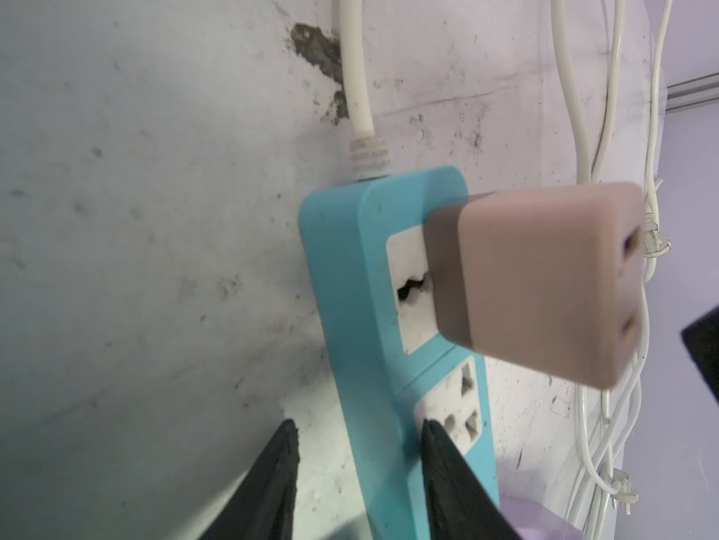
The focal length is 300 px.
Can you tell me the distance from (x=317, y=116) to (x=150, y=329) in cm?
7.5

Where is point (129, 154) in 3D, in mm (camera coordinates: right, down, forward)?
(-53, -25, 71)

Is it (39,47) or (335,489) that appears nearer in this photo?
(39,47)

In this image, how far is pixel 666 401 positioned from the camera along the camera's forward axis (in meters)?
0.48

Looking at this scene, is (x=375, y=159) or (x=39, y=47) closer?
(x=39, y=47)

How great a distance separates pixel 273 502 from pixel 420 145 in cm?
12.5

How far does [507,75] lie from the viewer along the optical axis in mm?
169

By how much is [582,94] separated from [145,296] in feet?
1.05

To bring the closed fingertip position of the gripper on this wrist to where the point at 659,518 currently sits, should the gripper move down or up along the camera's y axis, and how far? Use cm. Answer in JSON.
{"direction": "down", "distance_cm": 31.3}

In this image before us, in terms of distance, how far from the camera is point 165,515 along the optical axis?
0.08 meters

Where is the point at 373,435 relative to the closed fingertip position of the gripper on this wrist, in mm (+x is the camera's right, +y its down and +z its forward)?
(4, 2, 7)

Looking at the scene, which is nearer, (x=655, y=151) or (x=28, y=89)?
(x=28, y=89)

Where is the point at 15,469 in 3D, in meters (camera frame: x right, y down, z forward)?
(-0.071, 0.039, 0.064)

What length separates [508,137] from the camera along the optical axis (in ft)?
0.57

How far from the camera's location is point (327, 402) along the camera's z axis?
4.37 inches

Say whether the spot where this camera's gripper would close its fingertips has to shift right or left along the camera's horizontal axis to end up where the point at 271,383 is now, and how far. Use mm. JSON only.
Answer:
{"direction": "left", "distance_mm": 29}

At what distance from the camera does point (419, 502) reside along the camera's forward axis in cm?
9.8

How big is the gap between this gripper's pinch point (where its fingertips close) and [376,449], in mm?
13

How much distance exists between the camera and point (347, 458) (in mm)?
119

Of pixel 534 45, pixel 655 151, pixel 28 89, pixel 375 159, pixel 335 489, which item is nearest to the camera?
pixel 28 89

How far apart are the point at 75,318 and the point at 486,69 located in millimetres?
191

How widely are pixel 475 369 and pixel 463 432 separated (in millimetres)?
22

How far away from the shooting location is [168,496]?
8.2 cm

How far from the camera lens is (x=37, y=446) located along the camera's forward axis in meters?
0.07

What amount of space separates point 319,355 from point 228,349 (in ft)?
0.10

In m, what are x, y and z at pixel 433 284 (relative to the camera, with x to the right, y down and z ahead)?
(0.023, 0.004, 0.092)

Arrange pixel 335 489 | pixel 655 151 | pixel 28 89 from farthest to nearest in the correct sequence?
1. pixel 655 151
2. pixel 335 489
3. pixel 28 89
